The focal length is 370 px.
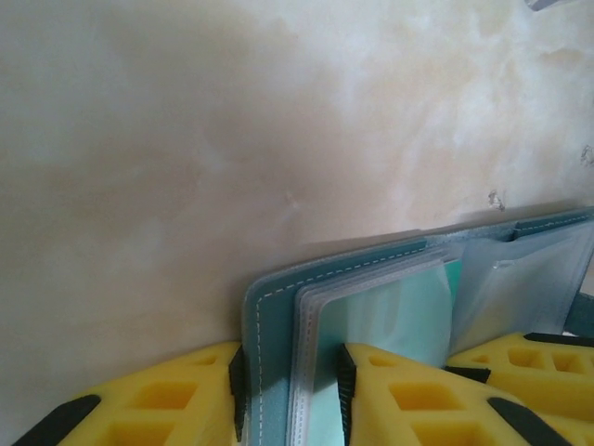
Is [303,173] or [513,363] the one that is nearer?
[303,173]

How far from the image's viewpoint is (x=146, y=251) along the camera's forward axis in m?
0.07

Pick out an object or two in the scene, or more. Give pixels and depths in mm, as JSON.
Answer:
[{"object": "stitched cover", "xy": [276, 311], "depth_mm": 85}]

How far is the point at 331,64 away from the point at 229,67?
0.02 metres

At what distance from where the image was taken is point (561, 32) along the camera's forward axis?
0.11 metres

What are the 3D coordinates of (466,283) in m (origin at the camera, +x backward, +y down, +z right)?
(-0.117, 0.019, 0.056)

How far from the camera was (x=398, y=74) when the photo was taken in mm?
85

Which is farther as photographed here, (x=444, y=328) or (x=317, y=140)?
(x=444, y=328)

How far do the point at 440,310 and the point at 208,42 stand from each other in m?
0.10

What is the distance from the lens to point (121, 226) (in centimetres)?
6.8

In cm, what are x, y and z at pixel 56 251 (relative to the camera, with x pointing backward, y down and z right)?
(-6.4, 0.4, -4.2)

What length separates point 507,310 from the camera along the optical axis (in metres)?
0.14

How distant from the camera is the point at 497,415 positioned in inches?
2.29

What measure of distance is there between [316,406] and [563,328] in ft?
0.46

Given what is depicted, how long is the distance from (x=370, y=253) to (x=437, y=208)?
0.03m

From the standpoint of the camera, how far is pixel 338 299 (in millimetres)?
87

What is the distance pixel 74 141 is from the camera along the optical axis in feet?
0.20
